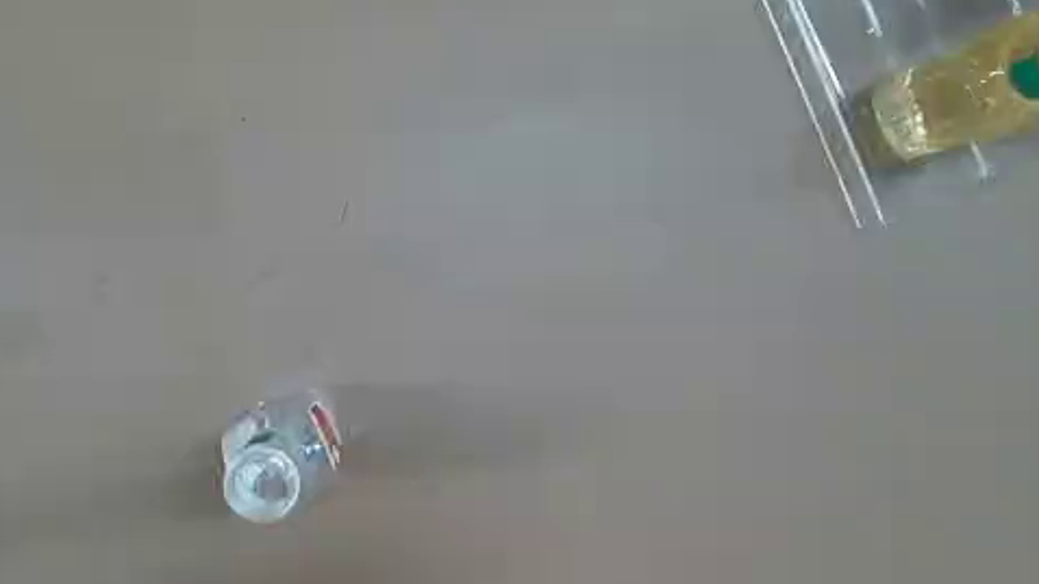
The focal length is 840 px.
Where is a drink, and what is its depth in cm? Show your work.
Pixel: (1000, 85)
Opposite edges: (965, 45), (1008, 135)
Size in the image = √((1008 - 965)² + (135 - 45)²) = 100 px
Physical size ≈ 6.2 cm
Depth = focal length × physical size / size in the image = 840 × 6.2 / 100 = 52.1 cm
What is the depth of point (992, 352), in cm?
62.5
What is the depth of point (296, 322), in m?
0.636
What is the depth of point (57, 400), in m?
0.649
